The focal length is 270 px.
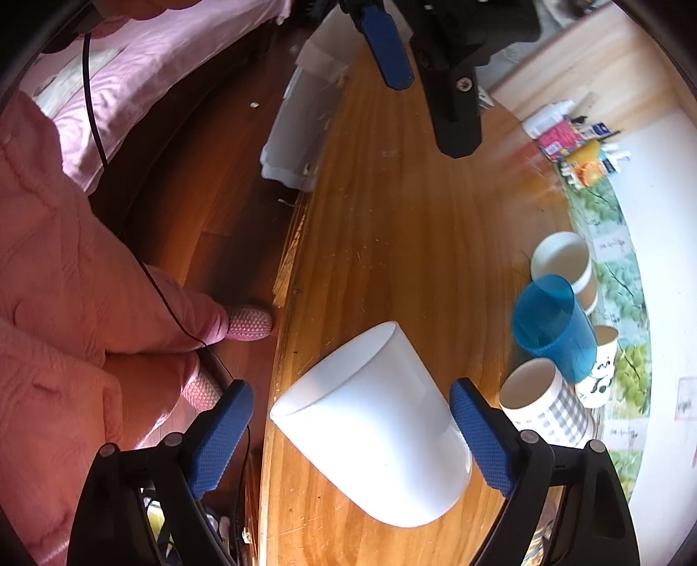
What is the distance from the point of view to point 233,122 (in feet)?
3.068

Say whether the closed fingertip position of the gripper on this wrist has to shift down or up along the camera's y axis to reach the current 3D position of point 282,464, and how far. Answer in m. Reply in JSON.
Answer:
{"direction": "down", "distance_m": 0.046}

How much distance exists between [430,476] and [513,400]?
0.109 metres

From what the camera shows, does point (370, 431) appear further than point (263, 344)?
No

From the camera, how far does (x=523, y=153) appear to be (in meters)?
0.321

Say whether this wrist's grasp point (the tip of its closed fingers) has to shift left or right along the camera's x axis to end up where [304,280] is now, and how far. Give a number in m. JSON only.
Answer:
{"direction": "left", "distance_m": 0.028}

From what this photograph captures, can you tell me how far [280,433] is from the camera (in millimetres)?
125

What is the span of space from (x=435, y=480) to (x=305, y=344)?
94 mm

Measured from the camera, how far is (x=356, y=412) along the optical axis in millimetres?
88

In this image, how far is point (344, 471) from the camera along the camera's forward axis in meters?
0.093

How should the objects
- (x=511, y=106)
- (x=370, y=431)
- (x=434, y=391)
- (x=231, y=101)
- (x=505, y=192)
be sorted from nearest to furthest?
(x=370, y=431), (x=434, y=391), (x=505, y=192), (x=511, y=106), (x=231, y=101)

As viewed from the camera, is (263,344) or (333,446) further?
(263,344)

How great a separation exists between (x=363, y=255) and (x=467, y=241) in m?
0.100

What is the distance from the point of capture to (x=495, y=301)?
0.664 feet

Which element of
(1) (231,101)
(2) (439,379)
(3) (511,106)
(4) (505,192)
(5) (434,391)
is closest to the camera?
(5) (434,391)

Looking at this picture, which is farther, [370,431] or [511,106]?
[511,106]

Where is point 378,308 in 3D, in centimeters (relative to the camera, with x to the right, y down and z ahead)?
(1.5, 0.1, 16.0)

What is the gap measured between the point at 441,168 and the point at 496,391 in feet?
0.654

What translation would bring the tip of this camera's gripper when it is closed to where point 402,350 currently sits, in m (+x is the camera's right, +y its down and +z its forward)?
(0.019, -0.019, -0.024)

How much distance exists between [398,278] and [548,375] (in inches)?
5.14

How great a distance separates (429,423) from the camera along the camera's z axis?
0.100m

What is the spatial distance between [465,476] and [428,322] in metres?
0.099

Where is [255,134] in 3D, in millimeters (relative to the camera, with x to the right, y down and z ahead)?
(-435, -767, 954)

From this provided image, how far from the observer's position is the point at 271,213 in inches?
36.15

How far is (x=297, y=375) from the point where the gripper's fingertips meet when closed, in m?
0.030

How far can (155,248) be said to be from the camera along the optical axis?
2.458 feet

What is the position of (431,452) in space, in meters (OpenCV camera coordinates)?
(0.032, 0.060, 0.097)
